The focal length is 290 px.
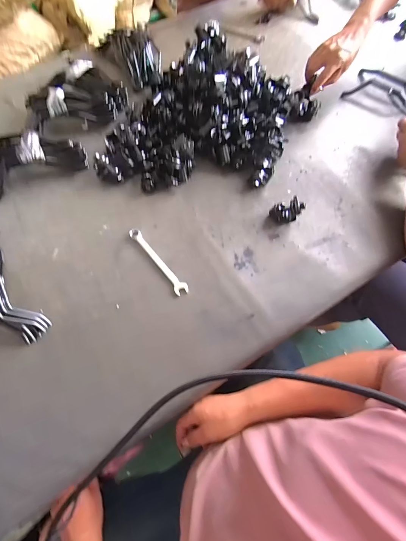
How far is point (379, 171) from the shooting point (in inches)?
25.52

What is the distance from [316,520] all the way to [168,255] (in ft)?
1.410

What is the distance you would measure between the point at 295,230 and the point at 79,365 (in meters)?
0.478

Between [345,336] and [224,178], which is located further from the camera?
[345,336]

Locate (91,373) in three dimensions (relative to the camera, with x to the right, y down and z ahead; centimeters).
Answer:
(-18.9, 17.4, 48.3)

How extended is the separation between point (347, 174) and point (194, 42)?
467 mm

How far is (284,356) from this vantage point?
62.4 centimetres

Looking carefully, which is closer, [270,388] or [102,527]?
[270,388]

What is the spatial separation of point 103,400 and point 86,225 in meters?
0.332

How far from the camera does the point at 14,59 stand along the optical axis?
1.467 meters

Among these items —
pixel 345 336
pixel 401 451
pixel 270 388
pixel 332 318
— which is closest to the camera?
pixel 401 451

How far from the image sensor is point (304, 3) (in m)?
0.853

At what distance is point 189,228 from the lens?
58.2 cm

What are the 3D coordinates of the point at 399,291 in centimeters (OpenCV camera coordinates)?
(42.3, 4.4, 61.4)

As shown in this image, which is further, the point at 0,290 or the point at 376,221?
the point at 376,221

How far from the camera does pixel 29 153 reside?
22.36 inches

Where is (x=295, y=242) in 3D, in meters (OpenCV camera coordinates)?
(0.186, -0.056, 0.572)

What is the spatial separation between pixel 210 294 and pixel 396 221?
409 mm

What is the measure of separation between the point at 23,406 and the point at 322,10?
1.252 m

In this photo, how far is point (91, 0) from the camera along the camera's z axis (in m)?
1.478

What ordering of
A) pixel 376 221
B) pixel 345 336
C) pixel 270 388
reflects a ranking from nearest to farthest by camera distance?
pixel 270 388, pixel 376 221, pixel 345 336

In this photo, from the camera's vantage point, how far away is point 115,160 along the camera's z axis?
0.619m

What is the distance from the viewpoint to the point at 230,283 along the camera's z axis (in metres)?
0.535
